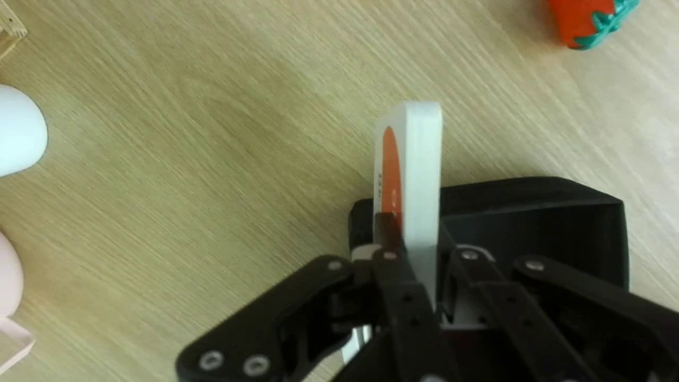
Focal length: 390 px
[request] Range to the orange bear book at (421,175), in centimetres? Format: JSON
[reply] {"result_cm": 13.6}
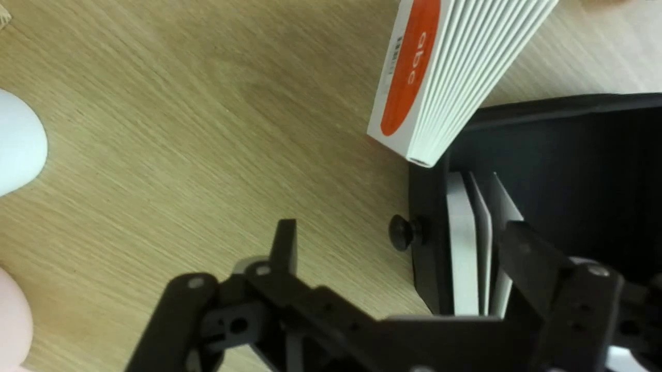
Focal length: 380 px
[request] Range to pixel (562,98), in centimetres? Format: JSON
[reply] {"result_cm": 25.6}
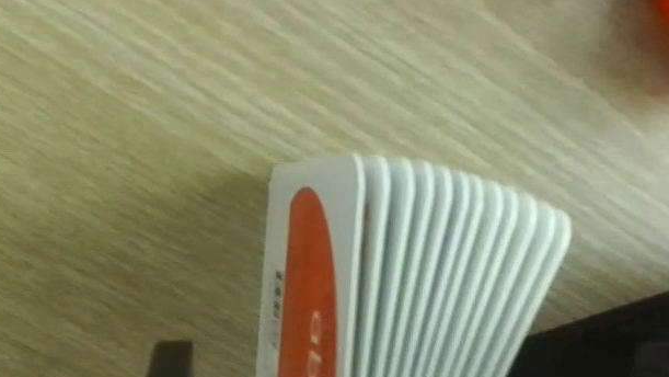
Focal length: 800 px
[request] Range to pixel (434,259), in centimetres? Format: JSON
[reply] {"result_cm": 15.5}
